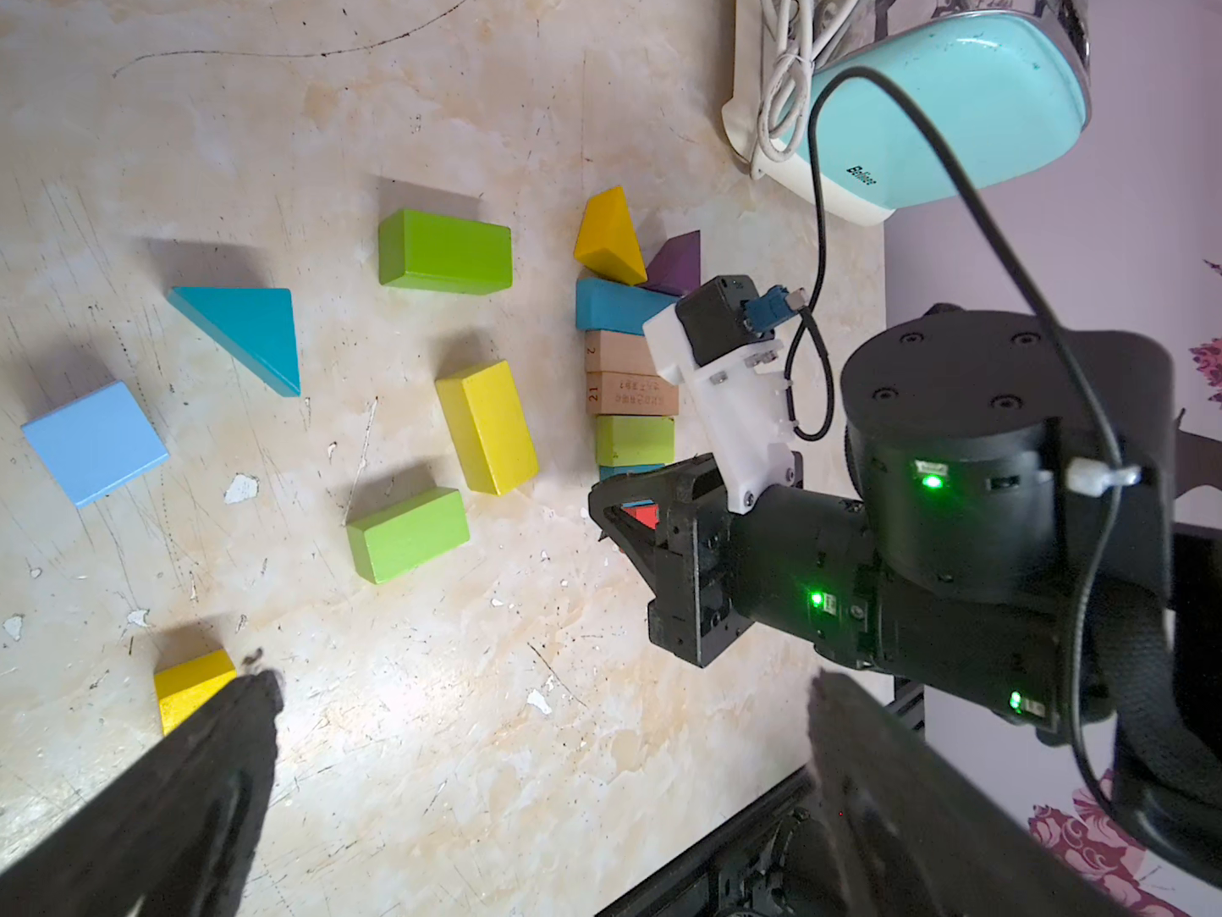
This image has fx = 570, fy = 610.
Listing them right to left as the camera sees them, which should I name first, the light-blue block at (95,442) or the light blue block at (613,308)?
the light blue block

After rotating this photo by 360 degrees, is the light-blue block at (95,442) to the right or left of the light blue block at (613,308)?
left

